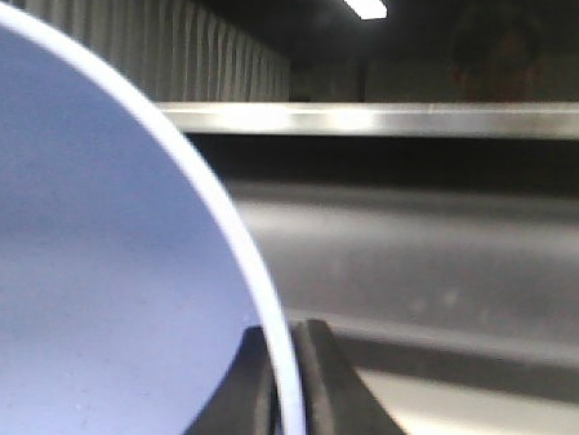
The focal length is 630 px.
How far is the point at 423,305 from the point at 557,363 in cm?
7.1

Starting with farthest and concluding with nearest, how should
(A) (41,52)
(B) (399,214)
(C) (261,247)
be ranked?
(C) (261,247) > (B) (399,214) > (A) (41,52)

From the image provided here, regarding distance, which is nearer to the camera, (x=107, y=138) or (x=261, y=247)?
(x=107, y=138)

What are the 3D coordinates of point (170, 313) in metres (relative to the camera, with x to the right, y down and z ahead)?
(-0.027, 0.022, 0.144)

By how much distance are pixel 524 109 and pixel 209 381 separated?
8.87 inches

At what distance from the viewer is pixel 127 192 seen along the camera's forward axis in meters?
0.14

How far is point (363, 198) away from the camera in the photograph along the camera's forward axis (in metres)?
0.38

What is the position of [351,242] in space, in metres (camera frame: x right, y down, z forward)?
(0.037, 0.014, 0.375)

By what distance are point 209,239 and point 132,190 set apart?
0.068 ft

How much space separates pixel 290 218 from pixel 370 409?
1.017 feet

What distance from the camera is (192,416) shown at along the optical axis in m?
0.14

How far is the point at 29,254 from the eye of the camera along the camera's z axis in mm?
151

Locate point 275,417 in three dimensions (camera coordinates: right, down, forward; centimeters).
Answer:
(-0.2, 2.8, 8.9)

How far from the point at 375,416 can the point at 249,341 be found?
2.9 cm

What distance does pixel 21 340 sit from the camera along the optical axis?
6.04 inches

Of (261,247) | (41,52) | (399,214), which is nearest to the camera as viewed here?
(41,52)

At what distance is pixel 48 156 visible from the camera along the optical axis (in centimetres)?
14.0

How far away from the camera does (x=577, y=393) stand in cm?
30.2

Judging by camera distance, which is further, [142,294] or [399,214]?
[399,214]

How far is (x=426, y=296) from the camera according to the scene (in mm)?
350

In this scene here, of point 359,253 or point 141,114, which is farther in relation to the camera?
point 359,253

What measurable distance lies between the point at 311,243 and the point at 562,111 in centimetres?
15.9

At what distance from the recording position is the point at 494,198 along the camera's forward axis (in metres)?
0.35
